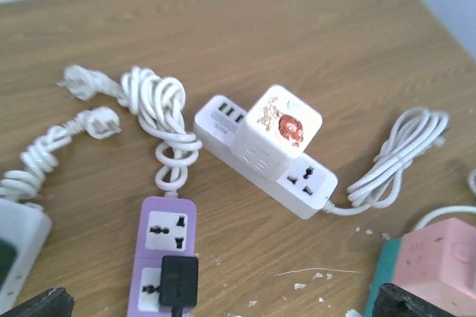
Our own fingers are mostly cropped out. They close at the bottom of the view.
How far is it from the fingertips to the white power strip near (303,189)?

24.0 cm

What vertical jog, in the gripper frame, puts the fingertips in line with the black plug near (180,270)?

7.1 cm down

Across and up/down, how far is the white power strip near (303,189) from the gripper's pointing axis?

8.2 cm right; 6.4 cm down

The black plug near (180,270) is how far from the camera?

22.0 cm

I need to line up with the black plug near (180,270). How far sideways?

2.8 cm left

